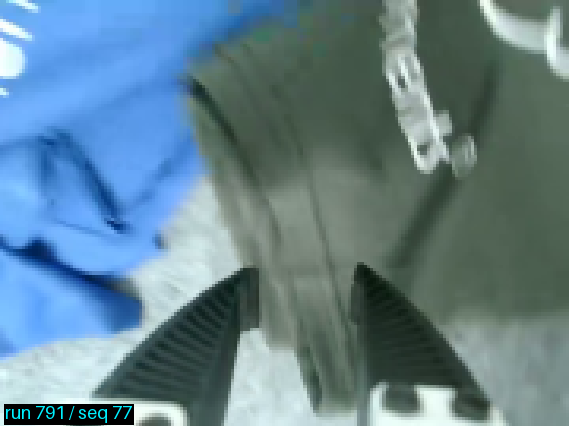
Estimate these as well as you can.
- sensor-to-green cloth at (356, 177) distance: 16.1 centimeters
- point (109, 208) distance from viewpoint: 17.6 centimeters
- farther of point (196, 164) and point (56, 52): point (196, 164)
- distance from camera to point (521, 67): 15.4 centimeters
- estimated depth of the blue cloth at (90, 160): 16.7 centimeters
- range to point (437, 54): 15.2 centimeters
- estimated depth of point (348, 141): 15.5 centimeters
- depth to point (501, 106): 15.6 centimeters
